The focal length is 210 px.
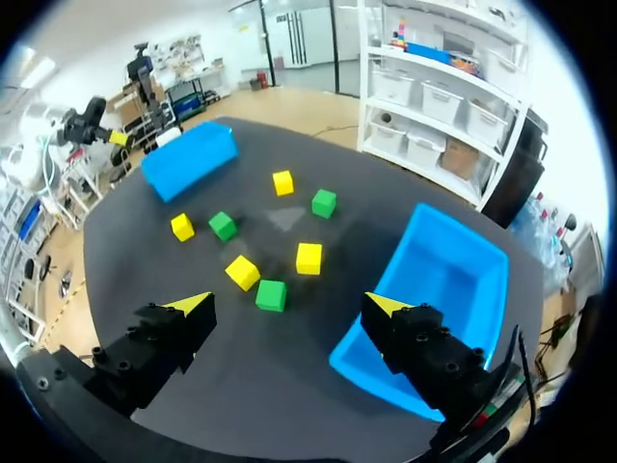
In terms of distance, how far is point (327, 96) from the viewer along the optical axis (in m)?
2.853

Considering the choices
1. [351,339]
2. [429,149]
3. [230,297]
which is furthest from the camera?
[429,149]

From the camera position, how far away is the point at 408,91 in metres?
0.989

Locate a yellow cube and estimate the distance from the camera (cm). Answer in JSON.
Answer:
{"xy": [242, 272], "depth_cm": 24.8}

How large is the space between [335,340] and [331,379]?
5.0 centimetres

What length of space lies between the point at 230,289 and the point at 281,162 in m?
0.296

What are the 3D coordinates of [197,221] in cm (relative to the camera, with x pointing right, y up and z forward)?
(-18.6, 0.7, 35.2)

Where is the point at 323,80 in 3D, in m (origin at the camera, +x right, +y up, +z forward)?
(0.481, 2.579, 2.943)

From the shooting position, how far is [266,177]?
0.413 meters

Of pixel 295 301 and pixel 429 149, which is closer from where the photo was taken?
pixel 295 301

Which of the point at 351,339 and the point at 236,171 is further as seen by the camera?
the point at 236,171

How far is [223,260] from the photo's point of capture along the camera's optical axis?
0.295 metres

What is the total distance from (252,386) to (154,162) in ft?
1.841

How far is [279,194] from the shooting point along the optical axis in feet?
1.217

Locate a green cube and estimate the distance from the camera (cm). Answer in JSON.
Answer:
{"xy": [271, 294], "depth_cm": 22.5}

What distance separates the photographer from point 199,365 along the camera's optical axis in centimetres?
19.5

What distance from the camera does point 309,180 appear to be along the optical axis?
1.287 feet

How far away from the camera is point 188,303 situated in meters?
0.086

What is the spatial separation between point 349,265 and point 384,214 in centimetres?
11.7
